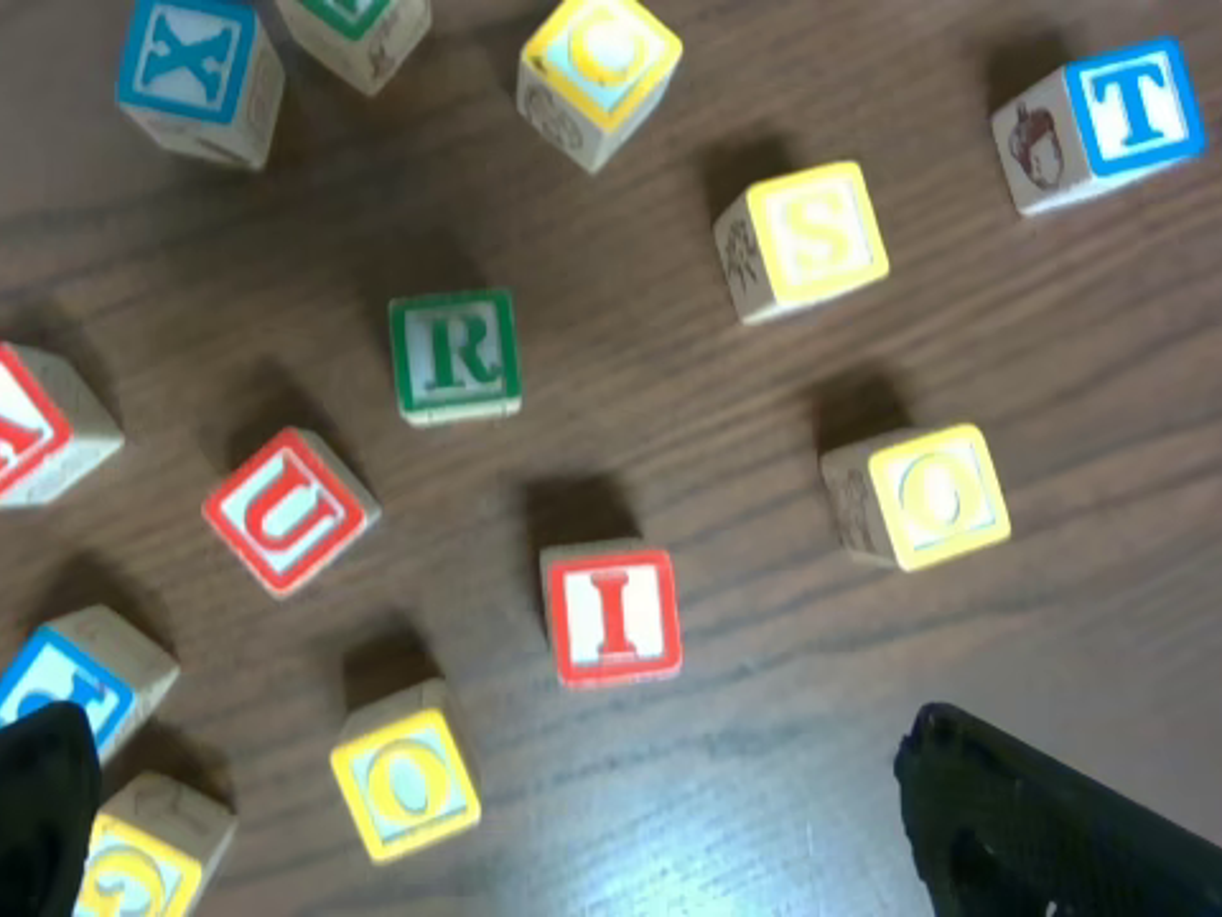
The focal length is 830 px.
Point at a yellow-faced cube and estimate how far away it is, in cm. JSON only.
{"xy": [795, 233], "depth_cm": 20.2}
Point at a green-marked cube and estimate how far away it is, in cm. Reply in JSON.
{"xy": [449, 329], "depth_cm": 20.1}
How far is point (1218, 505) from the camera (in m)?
0.23
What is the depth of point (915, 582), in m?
0.23
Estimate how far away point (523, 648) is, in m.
0.23
